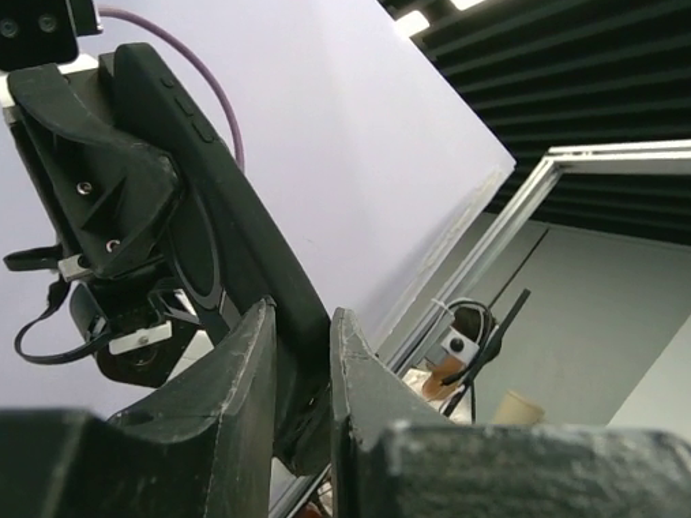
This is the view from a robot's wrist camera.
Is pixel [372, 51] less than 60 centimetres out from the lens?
no
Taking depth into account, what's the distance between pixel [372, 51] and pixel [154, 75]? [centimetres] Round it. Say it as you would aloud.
seventy-five centimetres
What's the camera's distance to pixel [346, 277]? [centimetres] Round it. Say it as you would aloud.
ninety-two centimetres
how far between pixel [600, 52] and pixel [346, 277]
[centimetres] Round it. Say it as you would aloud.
two hundred twenty-four centimetres
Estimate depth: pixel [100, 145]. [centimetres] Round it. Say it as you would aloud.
twenty centimetres
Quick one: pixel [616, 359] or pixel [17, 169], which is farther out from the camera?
pixel [616, 359]
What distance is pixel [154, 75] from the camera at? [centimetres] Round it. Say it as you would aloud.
eighteen centimetres
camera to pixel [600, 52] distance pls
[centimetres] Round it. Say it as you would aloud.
two hundred fifty-four centimetres
